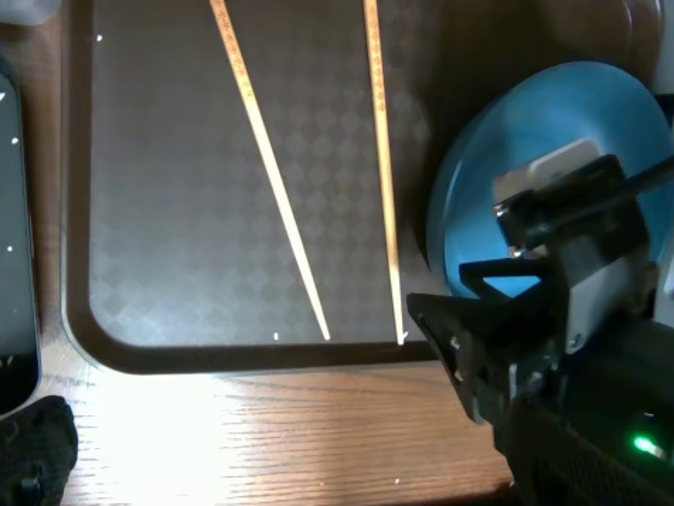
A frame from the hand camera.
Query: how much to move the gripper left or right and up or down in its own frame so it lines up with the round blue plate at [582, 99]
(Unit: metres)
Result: To line the gripper up with the round blue plate at [582, 99] in its own frame, it should move 0.206 metres to the right and 0.030 metres up.
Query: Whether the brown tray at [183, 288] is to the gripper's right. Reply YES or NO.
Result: NO
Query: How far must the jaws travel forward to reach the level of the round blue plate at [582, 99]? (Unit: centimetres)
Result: Depth-wise, along the approach, the round blue plate at [582, 99] lies in front of the fingers by 26.2 centimetres.
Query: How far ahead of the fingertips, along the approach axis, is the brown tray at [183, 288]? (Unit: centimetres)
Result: Along the tool axis, the brown tray at [183, 288] sits beyond the tool tip by 17.8 centimetres.
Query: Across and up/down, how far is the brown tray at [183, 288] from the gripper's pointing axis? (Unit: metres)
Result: The alignment correction needed for the brown tray at [183, 288] in the tool frame is 0.063 metres to the left and 0.073 metres down.
